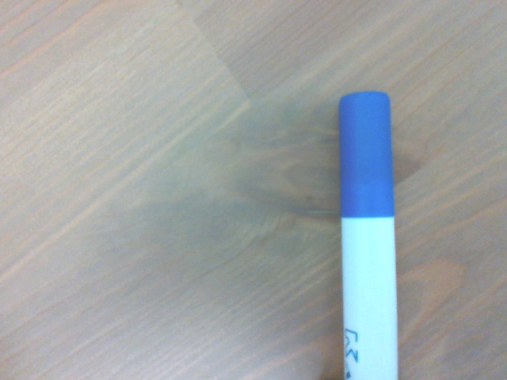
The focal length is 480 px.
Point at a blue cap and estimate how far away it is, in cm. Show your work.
Location: (367, 190)
Endpoints: (364, 92), (367, 216)
Size in pixels = √((367 − 364)² + (216 − 92)²) = 124 px
Actual size ≈ 3.5 cm
Depth = focal length × actual size / size in pixels = 480 × 3.5 / 124 = 13.5 cm
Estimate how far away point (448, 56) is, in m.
0.151
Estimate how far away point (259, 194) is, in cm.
15.2
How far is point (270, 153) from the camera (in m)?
0.152
